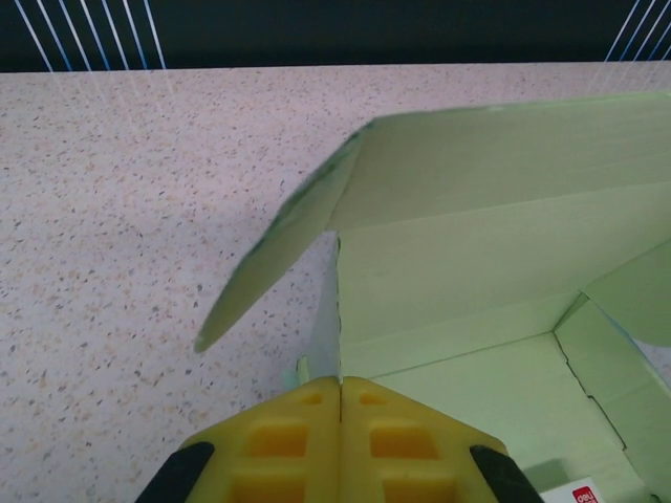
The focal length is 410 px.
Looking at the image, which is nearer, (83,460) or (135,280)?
(83,460)

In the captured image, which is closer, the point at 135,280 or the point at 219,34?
the point at 135,280

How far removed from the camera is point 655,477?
7.04 inches

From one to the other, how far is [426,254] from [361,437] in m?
0.072

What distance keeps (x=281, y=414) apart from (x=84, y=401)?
175 mm

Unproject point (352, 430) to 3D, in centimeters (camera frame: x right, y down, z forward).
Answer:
(0.3, 3.0, 6.7)

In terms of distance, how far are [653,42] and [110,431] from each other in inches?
25.29

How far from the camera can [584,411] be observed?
0.202 m

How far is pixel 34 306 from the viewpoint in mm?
230

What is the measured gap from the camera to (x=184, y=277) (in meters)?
0.247

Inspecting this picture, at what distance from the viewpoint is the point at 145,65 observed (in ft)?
1.381

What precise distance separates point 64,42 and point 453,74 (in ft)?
1.278

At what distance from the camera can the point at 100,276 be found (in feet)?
0.805

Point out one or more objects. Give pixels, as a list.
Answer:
- back panel (493, 179)

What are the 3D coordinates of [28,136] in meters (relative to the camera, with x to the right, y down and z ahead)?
(-0.250, -0.093, 0.329)

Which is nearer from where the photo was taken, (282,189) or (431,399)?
(431,399)

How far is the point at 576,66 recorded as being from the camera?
44.5cm

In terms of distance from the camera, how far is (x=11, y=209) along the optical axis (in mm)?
277
